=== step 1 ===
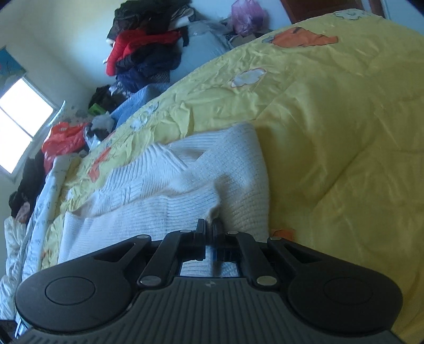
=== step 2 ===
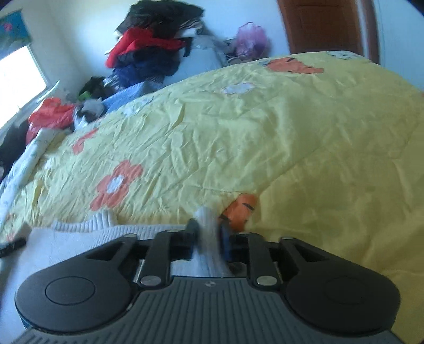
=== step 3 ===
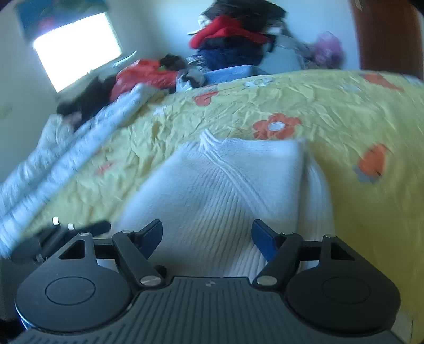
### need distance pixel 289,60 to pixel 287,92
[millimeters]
The distance is about 1294 millimeters.

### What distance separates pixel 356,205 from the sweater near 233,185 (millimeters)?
The distance is about 149 millimeters.

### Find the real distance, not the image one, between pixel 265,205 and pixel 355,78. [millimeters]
~561 millimeters

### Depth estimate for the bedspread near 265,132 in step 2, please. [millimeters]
That's 225 millimeters.

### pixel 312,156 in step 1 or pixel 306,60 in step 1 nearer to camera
Pixel 312,156 in step 1 is nearer.

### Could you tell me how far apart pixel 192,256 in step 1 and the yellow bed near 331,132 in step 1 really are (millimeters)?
Somewhere around 153 millimeters.

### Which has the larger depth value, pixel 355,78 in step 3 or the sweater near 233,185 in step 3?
The more distant is pixel 355,78 in step 3.

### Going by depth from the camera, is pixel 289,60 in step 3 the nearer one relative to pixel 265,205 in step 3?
nope

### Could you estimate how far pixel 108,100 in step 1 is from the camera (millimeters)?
The depth is 2018 millimeters.

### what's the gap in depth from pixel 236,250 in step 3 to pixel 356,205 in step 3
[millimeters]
by 38 millimeters

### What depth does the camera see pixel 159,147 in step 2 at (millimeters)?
Roughly 296 millimeters from the viewpoint.

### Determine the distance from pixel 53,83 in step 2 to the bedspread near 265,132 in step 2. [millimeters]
It's about 2725 millimeters.

